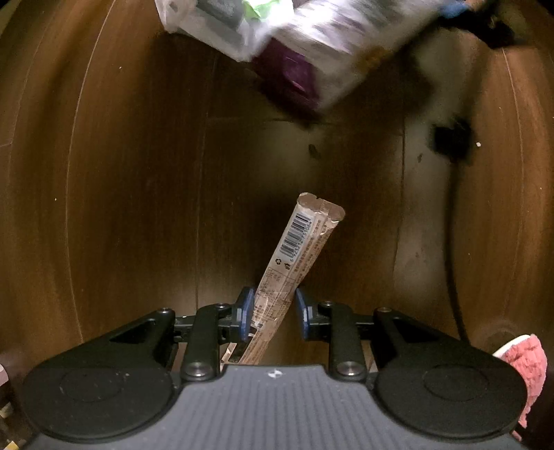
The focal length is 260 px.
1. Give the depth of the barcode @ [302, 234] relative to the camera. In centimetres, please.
12.6 cm
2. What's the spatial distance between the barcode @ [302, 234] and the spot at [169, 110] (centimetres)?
12.7 cm
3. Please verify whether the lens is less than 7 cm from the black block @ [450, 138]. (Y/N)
N
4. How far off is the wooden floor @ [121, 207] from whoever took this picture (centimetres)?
16.8 cm
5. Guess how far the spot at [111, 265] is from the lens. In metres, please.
0.174 m
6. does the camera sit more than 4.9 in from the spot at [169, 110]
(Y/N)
Y
